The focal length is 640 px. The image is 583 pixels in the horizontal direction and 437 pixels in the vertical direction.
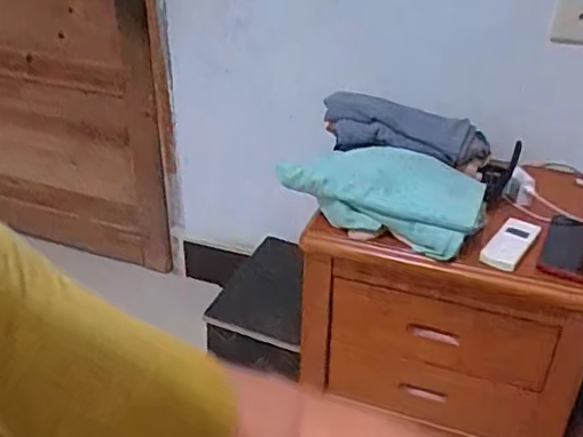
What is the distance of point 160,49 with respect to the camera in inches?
58.39

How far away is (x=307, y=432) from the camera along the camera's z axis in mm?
303

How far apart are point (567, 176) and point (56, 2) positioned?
1.214 meters

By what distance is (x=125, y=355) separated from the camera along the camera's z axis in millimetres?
251

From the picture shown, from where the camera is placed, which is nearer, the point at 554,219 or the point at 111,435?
the point at 111,435

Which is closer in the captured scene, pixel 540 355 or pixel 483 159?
pixel 540 355

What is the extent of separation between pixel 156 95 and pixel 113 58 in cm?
13.3

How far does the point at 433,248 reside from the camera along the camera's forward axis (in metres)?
1.014

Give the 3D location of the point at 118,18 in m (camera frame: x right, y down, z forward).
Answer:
(-0.404, -0.467, 1.493)

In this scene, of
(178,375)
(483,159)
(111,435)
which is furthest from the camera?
(483,159)

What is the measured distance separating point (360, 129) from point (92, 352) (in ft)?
3.355

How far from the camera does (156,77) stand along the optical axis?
153.3 centimetres

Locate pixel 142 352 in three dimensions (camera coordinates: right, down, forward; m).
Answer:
(-0.061, 0.055, 0.261)

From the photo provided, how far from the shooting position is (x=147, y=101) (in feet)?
5.188

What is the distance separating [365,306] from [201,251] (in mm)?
696

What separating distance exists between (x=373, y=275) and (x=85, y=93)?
0.966m

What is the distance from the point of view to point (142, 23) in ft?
4.807

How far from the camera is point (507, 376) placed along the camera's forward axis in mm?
1103

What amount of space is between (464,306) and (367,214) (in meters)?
0.222

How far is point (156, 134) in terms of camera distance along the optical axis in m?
1.628

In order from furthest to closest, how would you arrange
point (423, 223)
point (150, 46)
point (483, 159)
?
point (150, 46) → point (483, 159) → point (423, 223)

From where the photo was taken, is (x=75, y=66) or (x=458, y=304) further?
(x=75, y=66)

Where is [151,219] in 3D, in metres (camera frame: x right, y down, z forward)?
(-0.381, 0.002, 1.745)
